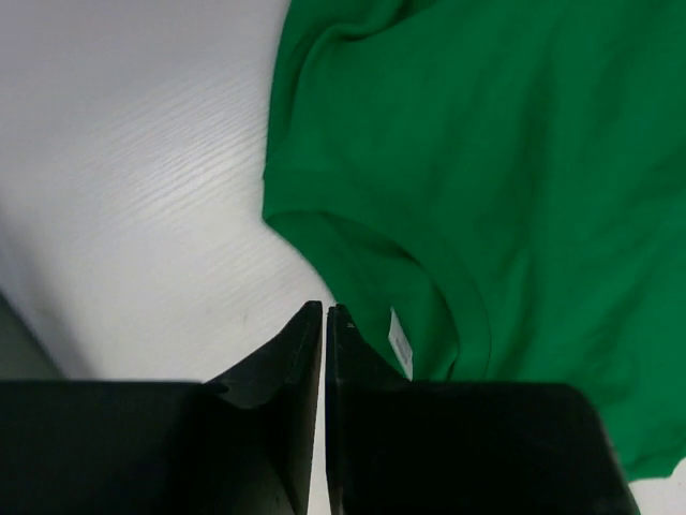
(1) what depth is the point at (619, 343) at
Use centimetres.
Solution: That's 27.4 cm.
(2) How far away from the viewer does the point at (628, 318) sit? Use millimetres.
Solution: Close to 271 mm.
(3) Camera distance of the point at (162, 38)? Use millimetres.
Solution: It's roughly 210 mm from the lens.
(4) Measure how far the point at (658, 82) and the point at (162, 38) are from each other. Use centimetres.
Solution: I'd say 27.6 cm.
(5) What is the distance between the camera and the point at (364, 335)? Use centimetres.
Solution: About 25.2 cm from the camera.
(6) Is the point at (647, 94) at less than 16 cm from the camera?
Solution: No
